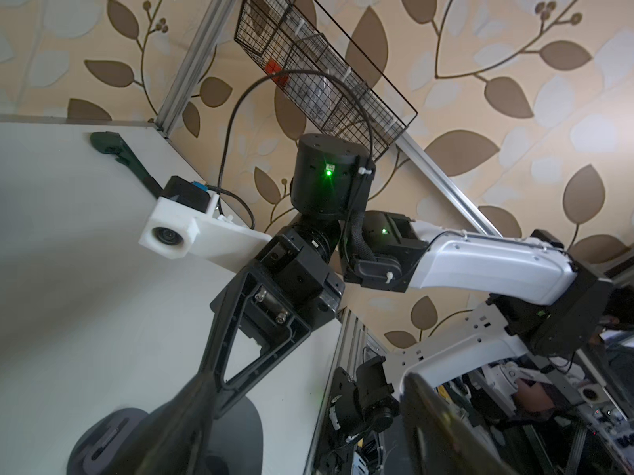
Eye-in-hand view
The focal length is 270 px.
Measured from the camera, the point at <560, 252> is 31.3 centimetres away.
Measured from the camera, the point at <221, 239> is 21.3 centimetres away.
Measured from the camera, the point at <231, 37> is 66.0 centimetres away.
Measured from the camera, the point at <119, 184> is 49.6 centimetres away.
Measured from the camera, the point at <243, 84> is 68.8 centimetres away.
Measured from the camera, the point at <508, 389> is 115.3 centimetres away.
